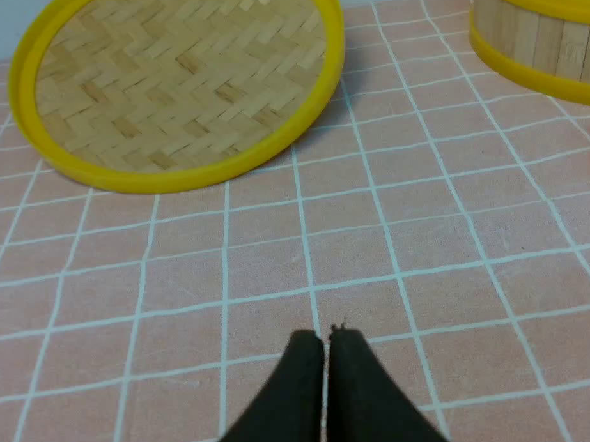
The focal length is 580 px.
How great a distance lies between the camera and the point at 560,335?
27.2cm

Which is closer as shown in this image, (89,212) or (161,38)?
(89,212)

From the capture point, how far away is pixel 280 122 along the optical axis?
1.359ft

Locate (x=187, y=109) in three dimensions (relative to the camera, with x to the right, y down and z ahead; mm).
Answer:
(-81, -85, 443)

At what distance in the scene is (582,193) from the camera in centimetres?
34.1

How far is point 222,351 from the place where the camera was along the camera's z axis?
290 mm

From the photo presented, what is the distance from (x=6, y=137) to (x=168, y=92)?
13.7cm

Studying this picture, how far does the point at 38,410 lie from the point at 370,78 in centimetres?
33.9

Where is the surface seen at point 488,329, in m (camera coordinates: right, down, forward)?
(0.094, 0.053, 0.279)

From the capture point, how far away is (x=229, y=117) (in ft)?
1.414

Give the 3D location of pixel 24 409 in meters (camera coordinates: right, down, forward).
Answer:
(-0.128, 0.090, 0.279)

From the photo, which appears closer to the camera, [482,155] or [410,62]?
[482,155]

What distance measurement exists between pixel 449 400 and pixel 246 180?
0.203 meters

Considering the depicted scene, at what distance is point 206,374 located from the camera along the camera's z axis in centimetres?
28.1

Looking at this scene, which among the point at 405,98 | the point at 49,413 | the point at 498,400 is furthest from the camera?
the point at 405,98

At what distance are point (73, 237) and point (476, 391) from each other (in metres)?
0.256

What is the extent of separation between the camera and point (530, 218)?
1.087 ft

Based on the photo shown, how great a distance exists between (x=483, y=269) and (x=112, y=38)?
13.76 inches

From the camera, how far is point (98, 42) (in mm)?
476

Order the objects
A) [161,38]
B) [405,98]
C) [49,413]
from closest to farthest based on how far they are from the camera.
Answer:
[49,413] < [405,98] < [161,38]

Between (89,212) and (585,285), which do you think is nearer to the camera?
(585,285)

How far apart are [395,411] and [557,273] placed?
0.817 feet

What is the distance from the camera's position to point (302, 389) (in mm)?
89
